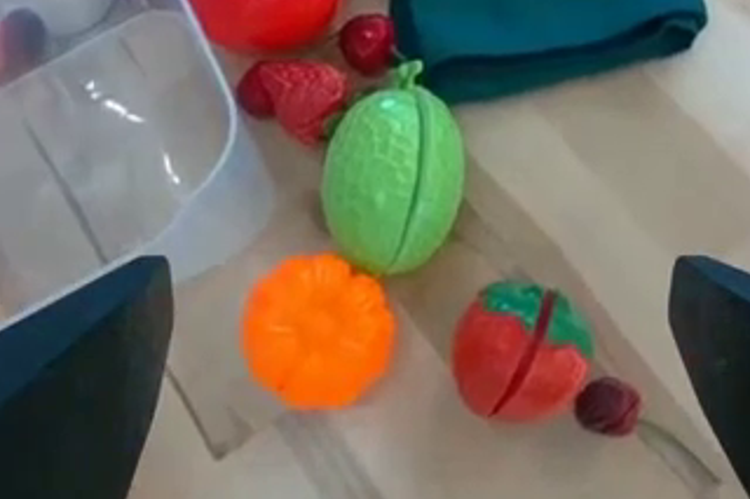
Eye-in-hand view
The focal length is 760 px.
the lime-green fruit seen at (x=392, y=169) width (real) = 4.8 cm
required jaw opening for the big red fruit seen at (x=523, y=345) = 4.4 cm
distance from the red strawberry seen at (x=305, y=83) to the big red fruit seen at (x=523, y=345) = 12.6 cm
